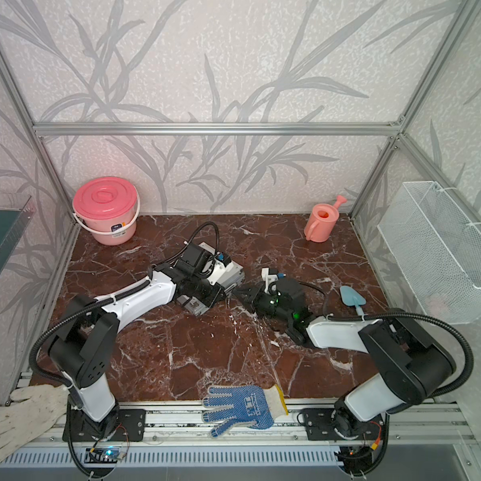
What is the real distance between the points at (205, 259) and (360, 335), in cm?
36.7
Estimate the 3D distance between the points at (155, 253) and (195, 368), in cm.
44.5
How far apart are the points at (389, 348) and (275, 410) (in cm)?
41.7
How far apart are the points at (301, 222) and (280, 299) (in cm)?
57.7
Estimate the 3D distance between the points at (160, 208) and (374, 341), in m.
0.95
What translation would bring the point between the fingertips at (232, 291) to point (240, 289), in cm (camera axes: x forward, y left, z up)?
-1.9, -2.0, 1.0
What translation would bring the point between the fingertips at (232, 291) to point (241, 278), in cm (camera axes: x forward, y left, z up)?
5.0, -3.2, 3.4
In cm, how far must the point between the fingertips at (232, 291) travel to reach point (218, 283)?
10.2
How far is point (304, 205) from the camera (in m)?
1.26
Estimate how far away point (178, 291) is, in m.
0.65
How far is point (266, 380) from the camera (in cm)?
82.4
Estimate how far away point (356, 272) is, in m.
1.06
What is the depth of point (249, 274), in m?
1.04
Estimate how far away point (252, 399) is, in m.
0.79
